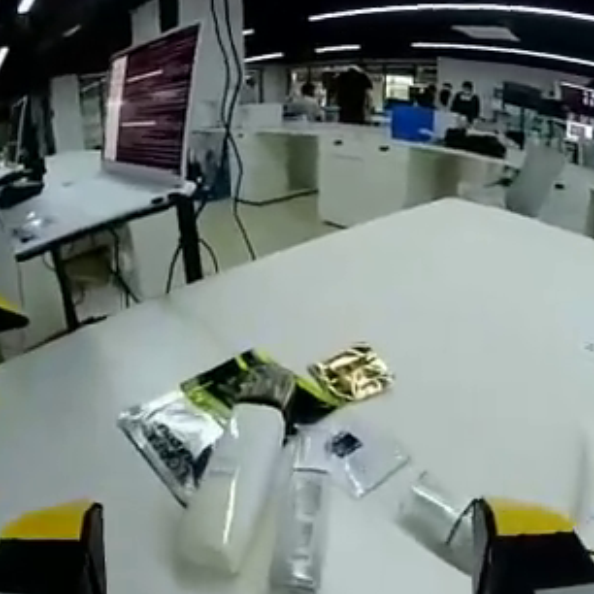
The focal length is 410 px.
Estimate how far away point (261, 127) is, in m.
3.40
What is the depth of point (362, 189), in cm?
279.0
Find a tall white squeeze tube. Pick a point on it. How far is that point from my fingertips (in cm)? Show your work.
Where the fingertips would meet: at (321, 493), depth: about 12.8 cm
Tall white squeeze tube: at (222, 517), depth: about 21.7 cm
Forward = object depth - fingertip depth = 21.7 - 12.8 = 8.9 cm
Right of the fingertips: about -4.8 cm
Down from the fingertips: about 5.5 cm
Straight-line distance = sqrt(forward^2 + right^2 + down^2) = sqrt(8.9^2 + (-4.8)^2 + 5.5^2) = 11.5 cm
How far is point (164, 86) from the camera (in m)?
0.52
